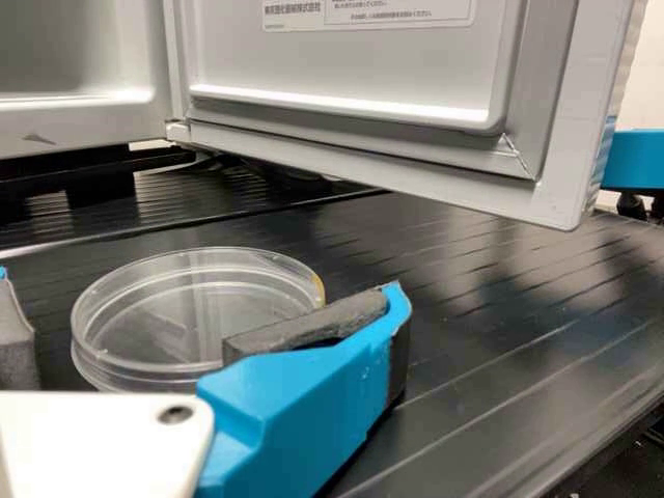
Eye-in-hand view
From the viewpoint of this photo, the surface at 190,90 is 14.2 in away.
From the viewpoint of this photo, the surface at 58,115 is 13.1 in away.
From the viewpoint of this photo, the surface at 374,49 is 9.6 in away.
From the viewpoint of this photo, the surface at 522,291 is 9.3 in away.
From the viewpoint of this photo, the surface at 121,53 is 15.5 in away.
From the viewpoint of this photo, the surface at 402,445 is 5.5 in away.
